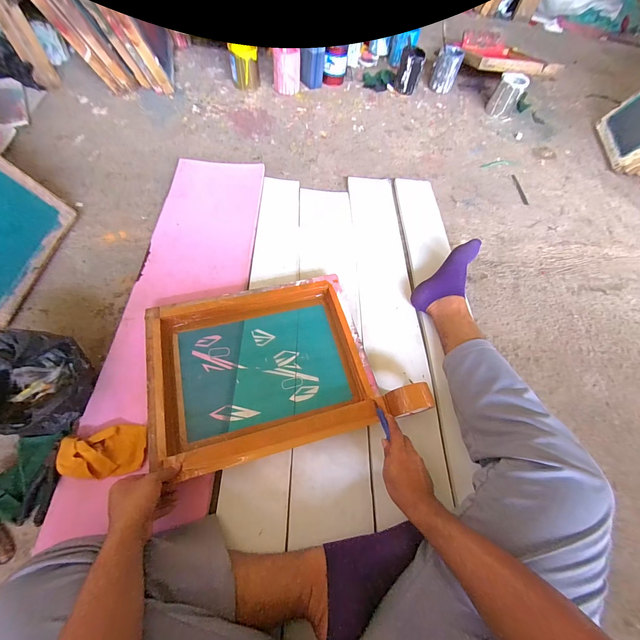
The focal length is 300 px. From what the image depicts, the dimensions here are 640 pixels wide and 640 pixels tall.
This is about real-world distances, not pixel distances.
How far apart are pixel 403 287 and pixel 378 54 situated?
3.731 feet

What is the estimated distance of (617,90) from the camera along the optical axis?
1282 mm

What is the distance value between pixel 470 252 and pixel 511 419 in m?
0.413

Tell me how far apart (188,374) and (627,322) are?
3.720 feet

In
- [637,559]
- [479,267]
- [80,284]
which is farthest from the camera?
[479,267]

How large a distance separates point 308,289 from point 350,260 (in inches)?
6.60

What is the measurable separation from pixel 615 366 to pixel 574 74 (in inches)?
55.76

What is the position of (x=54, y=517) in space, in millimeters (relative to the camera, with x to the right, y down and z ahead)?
(-453, 336, 505)

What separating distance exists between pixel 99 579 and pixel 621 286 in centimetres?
129.2

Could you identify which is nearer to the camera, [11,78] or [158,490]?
[158,490]

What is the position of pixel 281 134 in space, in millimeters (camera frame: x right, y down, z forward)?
(-133, -649, 1036)

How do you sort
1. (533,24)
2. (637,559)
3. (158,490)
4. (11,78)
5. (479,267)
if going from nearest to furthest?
(158,490) < (637,559) < (479,267) < (11,78) < (533,24)

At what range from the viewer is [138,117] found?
39.66 inches

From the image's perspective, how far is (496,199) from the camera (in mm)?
984

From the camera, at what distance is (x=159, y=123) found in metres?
1.002

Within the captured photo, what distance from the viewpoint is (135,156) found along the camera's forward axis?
0.932 metres

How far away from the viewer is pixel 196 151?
96.8 centimetres

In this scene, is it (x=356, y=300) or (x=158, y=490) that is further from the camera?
(x=356, y=300)

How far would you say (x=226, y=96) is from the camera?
3.604 feet

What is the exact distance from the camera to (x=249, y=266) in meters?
0.791

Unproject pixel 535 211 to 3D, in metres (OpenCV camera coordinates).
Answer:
(0.704, -0.353, 0.967)

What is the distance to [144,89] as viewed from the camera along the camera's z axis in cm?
104.9

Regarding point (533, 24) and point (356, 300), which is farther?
point (533, 24)
